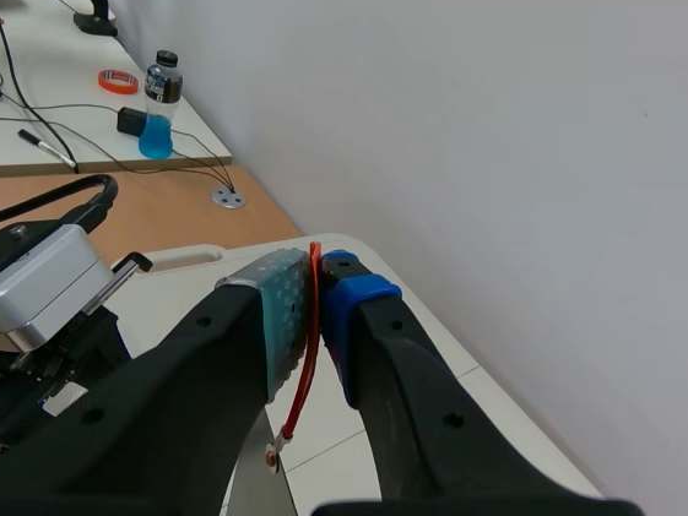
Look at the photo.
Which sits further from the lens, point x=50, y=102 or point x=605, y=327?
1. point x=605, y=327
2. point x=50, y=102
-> 2
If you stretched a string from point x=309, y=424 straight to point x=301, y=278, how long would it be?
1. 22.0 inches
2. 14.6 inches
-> 2
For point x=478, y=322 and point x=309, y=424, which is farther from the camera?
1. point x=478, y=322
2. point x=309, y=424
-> 1
